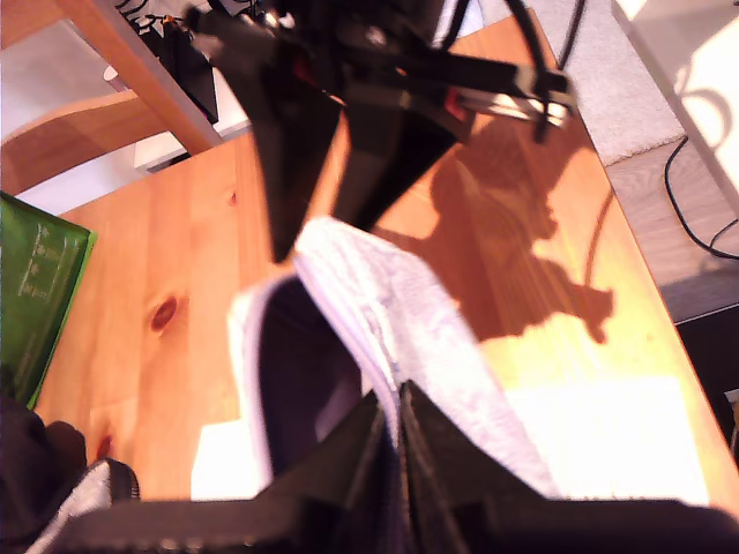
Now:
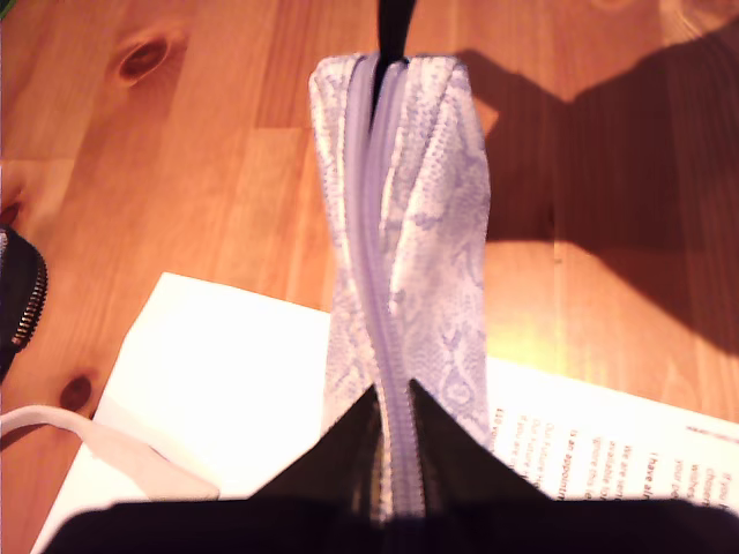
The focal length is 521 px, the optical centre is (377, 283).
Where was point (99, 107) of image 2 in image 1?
[144, 356]
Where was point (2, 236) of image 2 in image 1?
[105, 464]
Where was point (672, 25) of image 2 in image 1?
[474, 202]
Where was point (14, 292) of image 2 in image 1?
[120, 499]
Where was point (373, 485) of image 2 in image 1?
on the gripper
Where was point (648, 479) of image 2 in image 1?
hidden
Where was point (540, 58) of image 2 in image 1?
[402, 248]
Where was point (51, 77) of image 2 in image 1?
[109, 343]
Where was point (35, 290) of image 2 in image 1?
[132, 493]
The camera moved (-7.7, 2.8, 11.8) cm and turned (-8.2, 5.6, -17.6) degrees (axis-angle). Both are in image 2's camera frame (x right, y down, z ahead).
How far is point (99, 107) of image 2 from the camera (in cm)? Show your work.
Match in image 1: (144, 356)
Lens distortion: small
Without the rotation = (144, 356) rotated by (8.2, -5.6, 17.6) degrees = (80, 198)
Shift in y = 198 - 107 = 91 px
Pixels from centre = 198 - 283 = -85 px
Depth = (focal length * move down - pixels from centre * move ahead) / shift = (521 * 2.8 - (-85) * 11.8) / 91 = (1458.8 - (-1003)) / 91 = 2461.8 / 91 = 27.1 cm
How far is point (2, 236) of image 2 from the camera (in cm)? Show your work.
Match in image 1: (105, 464)
Lens distortion: small
Without the rotation = (105, 464) rotated by (8.2, -5.6, 17.6) degrees = (13, 293)
Shift in y = 293 - 236 = 57 px
Pixels from centre = 293 - 283 = 10 px
Depth = (focal length * move down - pixels from centre * move ahead) / shift = (521 * 2.8 - 10 * 11.8) / 57 = (1458.8 - 118) / 57 = 1340.8 / 57 = 23.5 cm
